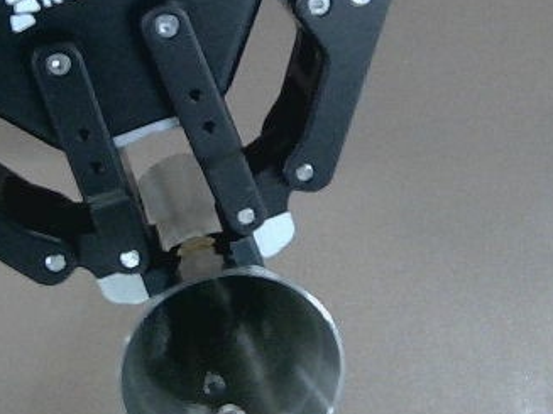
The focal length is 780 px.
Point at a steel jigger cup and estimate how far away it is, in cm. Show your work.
Position in the image: (237, 337)
Endpoints: (122, 387), (337, 332)
Apparent size = √((337 − 122)² + (387 − 332)²) = 222 px
Actual size ≈ 4.7 cm
Distance = focal length × actual size / apparent size = 780 × 4.7 / 222 = 16.5 cm
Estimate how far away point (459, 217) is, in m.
0.38
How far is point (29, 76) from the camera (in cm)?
17.6
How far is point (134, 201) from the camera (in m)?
0.19
